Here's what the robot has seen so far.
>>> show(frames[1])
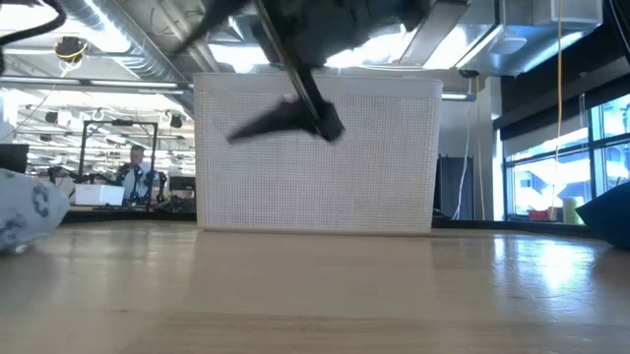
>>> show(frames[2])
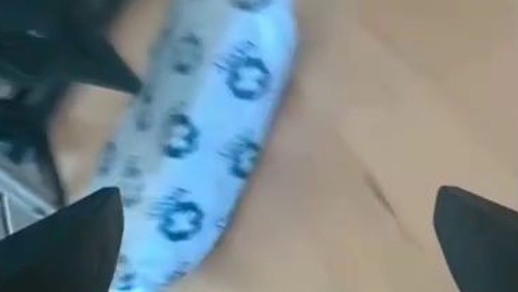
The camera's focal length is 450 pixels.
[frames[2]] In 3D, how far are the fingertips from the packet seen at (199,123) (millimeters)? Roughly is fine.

around 139mm

